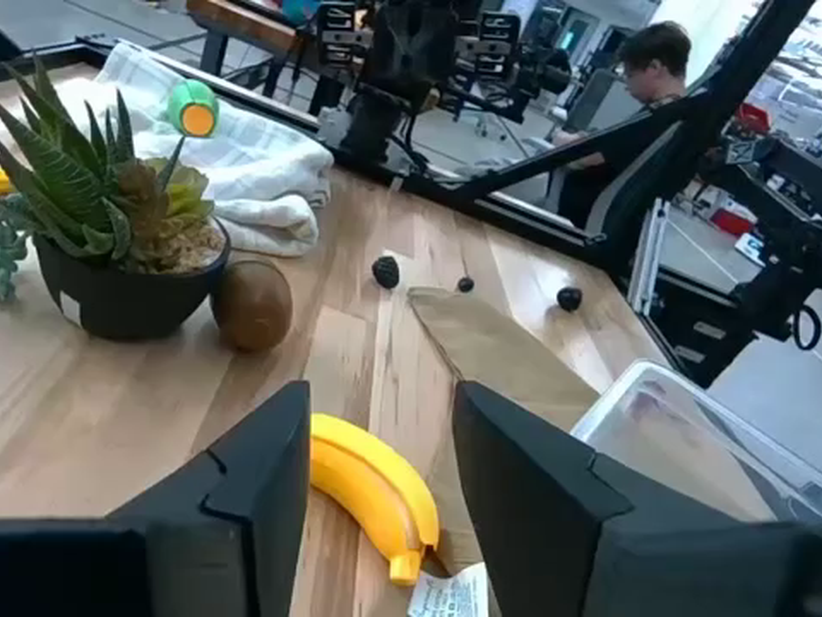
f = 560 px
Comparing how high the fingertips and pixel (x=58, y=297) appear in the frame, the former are lower.
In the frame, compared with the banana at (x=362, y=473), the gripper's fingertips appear higher.
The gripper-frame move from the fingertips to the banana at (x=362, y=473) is 0.001 meters left, 0.102 meters down and 0.119 meters forward.
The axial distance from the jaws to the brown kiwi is 0.203 meters.
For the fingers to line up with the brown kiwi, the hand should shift 0.061 meters left.
